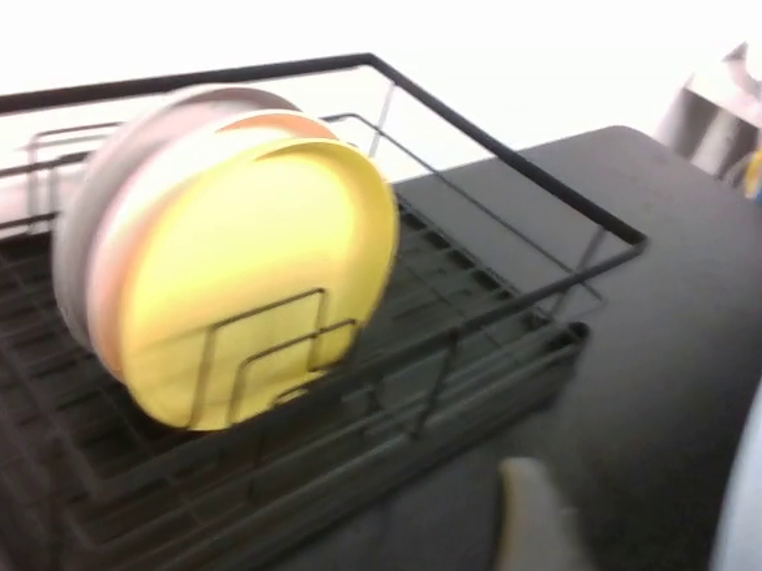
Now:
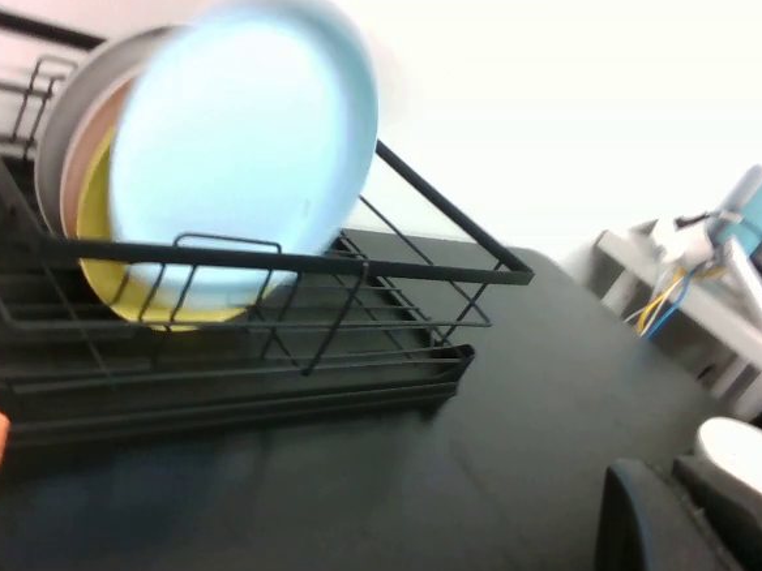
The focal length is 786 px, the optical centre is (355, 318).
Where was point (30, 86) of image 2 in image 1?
[32, 164]
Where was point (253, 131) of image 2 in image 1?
[296, 203]
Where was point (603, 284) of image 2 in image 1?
[697, 129]
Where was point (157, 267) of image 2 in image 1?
[227, 394]
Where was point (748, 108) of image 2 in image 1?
out of view
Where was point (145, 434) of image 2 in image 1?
out of view
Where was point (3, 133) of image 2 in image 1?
[18, 220]
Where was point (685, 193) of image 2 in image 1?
out of view
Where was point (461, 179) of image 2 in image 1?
[525, 82]
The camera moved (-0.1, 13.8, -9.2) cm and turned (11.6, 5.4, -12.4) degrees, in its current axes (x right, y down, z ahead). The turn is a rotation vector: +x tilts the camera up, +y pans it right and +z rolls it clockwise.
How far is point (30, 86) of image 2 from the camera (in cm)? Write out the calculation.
Same point in image 1: (32, 164)
Lens distortion: small
Corrected for the turn = (32, 164) rotated by (-11.6, -5.4, 12.4) degrees = (-23, 247)
Parallax in y = 247 - 86 = 161 px
Pixels from centre = 247 - 318 = -71 px
Depth = (focal length * move down - pixels from centre * move ahead) / parallax = (786 * 13.8 - (-71) * (-9.2)) / 161 = (10846.8 - 653.2) / 161 = 10193.6 / 161 = 63.3 cm
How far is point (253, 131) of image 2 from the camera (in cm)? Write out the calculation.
Same point in image 1: (296, 203)
Lens distortion: small
Corrected for the turn = (296, 203) rotated by (-11.6, -5.4, 12.4) degrees = (231, 344)
Parallax in y = 344 - 131 = 213 px
Pixels from centre = 344 - 318 = 26 px
Depth = (focal length * move down - pixels from centre * move ahead) / parallax = (786 * 13.8 - 26 * (-9.2)) / 213 = (10846.8 - (-239.2)) / 213 = 11086 / 213 = 52.0 cm
